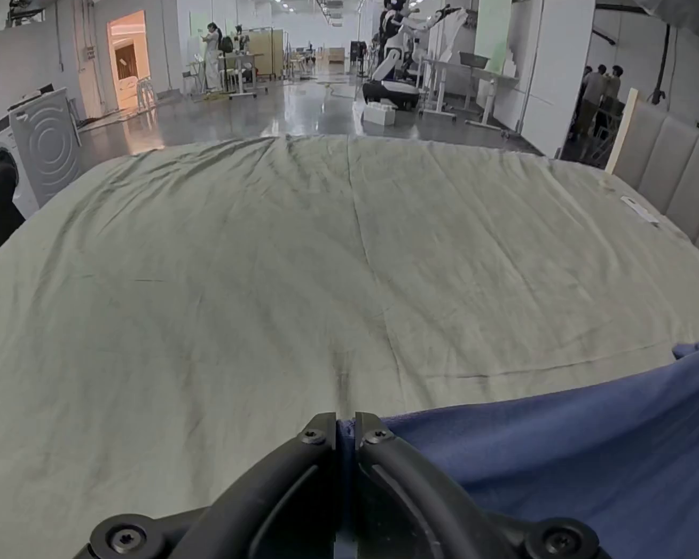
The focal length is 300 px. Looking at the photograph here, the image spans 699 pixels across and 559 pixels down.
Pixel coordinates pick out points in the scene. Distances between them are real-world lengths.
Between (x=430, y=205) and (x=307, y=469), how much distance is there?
0.517 m

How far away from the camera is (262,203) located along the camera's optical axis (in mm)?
504

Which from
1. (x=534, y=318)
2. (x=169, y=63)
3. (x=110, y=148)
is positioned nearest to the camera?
(x=534, y=318)

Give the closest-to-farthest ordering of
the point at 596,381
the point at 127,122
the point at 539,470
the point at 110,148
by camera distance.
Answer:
the point at 539,470 < the point at 596,381 < the point at 110,148 < the point at 127,122

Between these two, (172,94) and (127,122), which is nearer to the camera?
(127,122)

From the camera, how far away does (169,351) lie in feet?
0.894

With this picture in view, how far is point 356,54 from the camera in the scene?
5.300 m

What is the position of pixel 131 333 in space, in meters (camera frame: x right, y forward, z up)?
(-0.247, 0.283, -0.060)

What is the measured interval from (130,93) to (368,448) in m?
7.598

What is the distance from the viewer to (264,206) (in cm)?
49.8

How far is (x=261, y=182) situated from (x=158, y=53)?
271.20 inches

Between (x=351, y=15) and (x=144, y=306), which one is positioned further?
(x=351, y=15)

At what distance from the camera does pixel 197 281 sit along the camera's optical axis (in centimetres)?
35.1

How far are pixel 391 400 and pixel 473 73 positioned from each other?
456.0 centimetres

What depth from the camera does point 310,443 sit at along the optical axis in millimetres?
85

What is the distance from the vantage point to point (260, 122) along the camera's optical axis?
9.884 feet

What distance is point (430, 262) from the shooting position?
0.406m

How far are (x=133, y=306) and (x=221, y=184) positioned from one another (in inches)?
13.32

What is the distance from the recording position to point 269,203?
0.508 metres

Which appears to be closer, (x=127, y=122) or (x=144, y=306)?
(x=144, y=306)

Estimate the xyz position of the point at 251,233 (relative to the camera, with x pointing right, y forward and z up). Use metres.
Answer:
(-0.145, 0.434, 0.069)

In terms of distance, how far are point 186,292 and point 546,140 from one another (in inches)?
126.33

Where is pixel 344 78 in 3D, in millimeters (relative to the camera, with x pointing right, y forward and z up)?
(-81, 5288, 4052)
